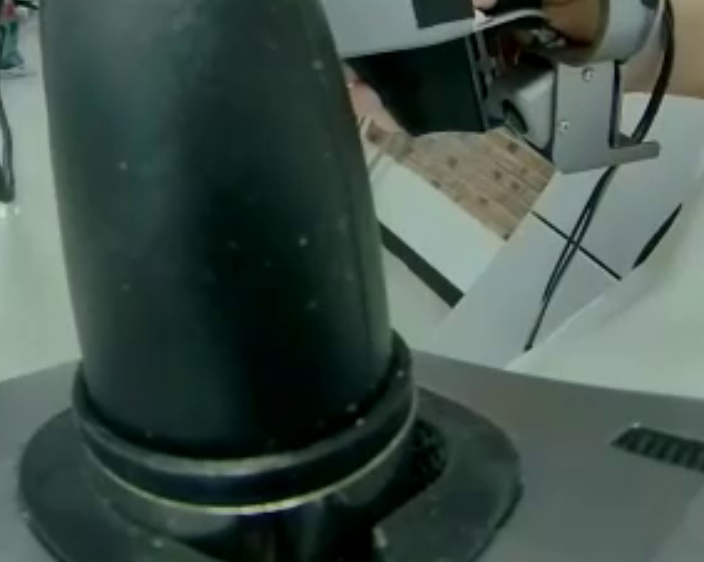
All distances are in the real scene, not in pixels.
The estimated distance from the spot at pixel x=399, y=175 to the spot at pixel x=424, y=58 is 59.6in.
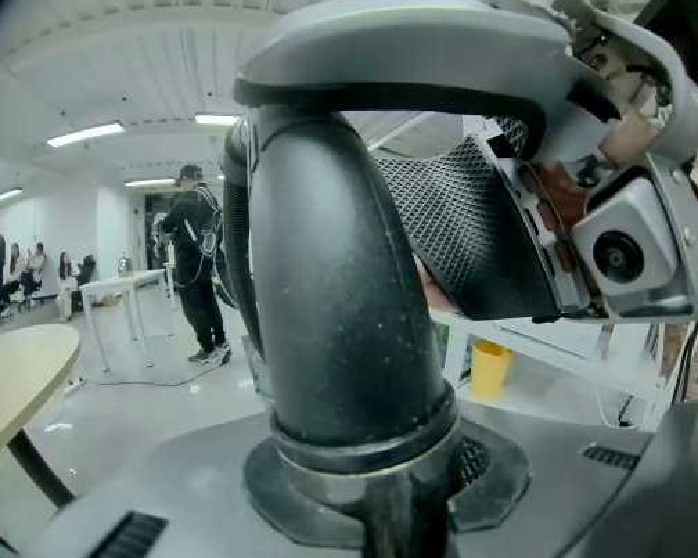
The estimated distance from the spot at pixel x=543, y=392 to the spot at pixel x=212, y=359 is 96.7in.
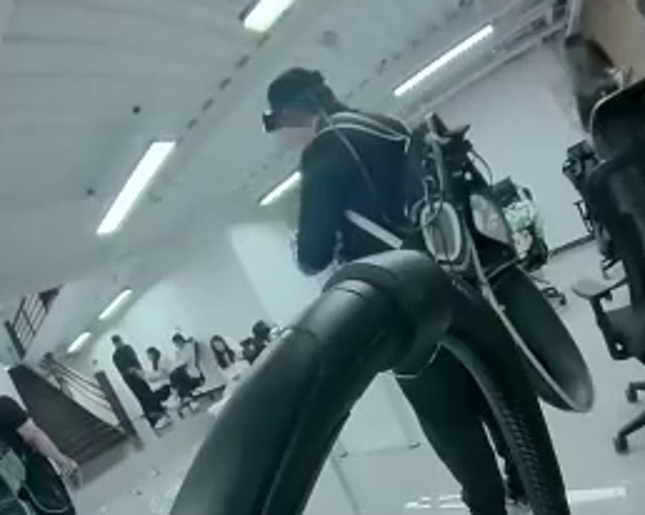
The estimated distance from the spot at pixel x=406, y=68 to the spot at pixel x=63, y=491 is 198.8in.
